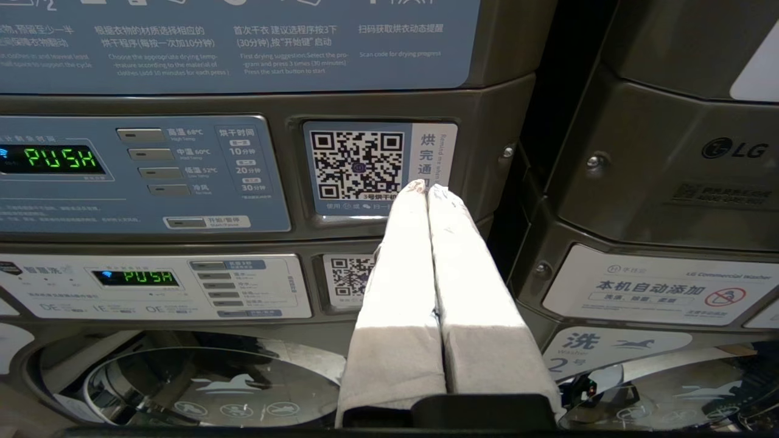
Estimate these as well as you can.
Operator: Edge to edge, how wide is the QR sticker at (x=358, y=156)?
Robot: That'd be about 6.0 cm.
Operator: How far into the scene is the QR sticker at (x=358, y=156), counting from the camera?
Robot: Roughly 26.8 cm.
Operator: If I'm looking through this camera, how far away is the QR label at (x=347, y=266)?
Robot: It's about 35.9 cm away.
